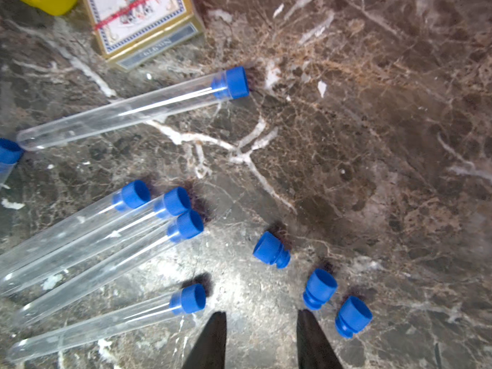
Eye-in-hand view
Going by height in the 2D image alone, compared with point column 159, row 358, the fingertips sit higher.
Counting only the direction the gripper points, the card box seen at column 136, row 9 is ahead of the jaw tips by 99 millimetres.
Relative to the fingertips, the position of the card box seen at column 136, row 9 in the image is higher.
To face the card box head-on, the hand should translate 70 millimetres to the left and 110 millimetres up.
